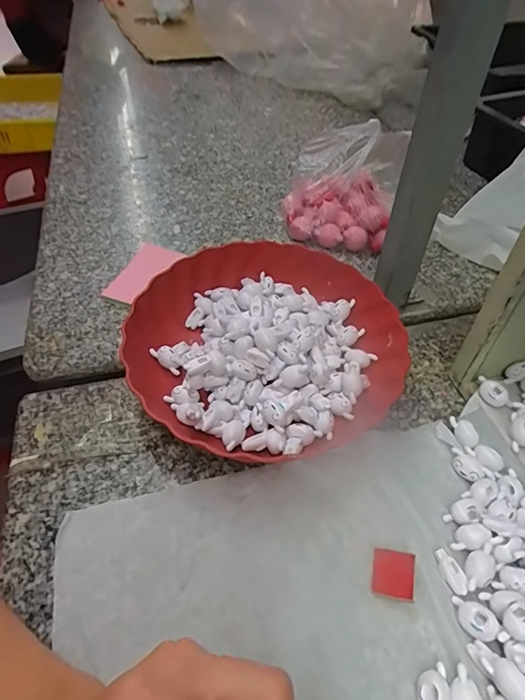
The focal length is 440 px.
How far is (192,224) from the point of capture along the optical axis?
58.4cm

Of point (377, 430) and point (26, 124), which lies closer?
point (377, 430)

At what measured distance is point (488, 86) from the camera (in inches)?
27.44

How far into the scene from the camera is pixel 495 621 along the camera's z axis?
275 mm

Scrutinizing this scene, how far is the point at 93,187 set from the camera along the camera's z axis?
648 mm

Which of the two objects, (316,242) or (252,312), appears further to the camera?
(316,242)

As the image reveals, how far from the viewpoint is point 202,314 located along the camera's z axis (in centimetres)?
44.7

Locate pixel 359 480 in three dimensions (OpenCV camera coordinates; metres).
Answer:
(0.078, 0.104, 0.353)

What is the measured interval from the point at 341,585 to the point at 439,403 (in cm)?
18.9

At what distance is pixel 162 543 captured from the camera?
1.040 feet

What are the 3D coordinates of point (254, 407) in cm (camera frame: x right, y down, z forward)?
(-0.7, 4.9, 37.7)

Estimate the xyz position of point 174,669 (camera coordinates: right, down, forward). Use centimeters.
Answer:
(-3.4, 12.4, 17.2)

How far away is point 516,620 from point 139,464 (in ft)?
0.92

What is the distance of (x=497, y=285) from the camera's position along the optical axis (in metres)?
0.34

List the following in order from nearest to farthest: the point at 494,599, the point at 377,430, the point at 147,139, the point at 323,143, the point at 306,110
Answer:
1. the point at 494,599
2. the point at 377,430
3. the point at 323,143
4. the point at 147,139
5. the point at 306,110

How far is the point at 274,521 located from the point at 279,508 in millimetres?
11

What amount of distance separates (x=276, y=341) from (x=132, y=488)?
0.17 m

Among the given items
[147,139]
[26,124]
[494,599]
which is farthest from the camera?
[26,124]

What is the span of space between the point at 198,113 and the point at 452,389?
722mm

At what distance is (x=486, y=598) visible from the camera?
0.29 meters

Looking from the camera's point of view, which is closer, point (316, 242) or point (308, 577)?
point (308, 577)

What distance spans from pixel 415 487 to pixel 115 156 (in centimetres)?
67.0

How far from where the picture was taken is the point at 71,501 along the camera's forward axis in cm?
33.7
